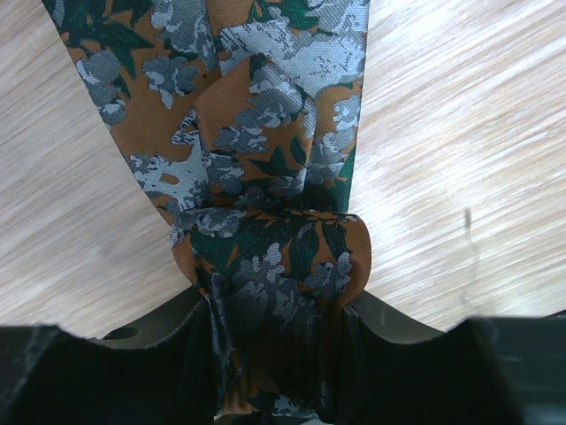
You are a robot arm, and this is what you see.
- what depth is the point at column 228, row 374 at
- 10.9 centimetres
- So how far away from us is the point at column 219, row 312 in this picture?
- 9.7 centimetres
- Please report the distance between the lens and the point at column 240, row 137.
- 9.0 centimetres
